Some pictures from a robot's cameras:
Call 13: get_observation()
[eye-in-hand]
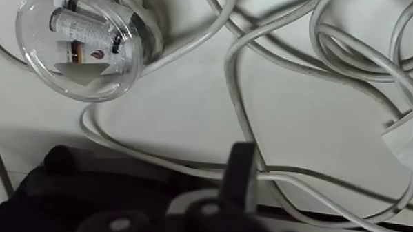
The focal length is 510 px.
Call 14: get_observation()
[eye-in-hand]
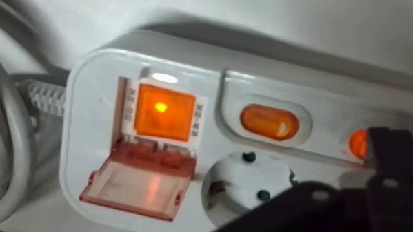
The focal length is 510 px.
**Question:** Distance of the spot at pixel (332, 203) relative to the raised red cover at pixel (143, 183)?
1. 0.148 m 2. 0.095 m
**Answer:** 2

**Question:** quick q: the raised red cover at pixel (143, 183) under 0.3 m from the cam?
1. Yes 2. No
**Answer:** 1

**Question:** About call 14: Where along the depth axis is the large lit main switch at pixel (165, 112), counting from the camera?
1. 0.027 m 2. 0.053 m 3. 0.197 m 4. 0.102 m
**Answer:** 3

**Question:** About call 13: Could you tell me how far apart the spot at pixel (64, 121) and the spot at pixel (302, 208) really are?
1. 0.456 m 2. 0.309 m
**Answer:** 2

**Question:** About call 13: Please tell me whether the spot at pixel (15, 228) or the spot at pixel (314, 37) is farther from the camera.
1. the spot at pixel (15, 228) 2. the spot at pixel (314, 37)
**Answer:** 1

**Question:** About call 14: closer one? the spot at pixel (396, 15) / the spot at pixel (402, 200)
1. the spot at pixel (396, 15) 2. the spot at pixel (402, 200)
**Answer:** 2

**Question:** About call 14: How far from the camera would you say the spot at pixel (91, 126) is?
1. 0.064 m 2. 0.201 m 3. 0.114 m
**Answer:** 2

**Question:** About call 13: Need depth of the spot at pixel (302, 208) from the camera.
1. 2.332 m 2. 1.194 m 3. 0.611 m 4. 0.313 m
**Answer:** 3

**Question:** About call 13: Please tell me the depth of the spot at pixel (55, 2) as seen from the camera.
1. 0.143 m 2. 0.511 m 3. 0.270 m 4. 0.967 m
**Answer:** 2

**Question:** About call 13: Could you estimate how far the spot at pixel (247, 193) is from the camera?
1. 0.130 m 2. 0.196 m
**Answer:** 1

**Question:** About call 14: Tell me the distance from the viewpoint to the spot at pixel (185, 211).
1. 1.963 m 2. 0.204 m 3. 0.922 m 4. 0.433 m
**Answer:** 2

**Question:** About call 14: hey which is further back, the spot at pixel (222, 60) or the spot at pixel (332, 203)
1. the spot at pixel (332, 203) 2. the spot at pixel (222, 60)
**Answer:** 2

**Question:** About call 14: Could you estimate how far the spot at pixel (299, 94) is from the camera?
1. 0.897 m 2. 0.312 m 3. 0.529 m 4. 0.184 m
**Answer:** 4

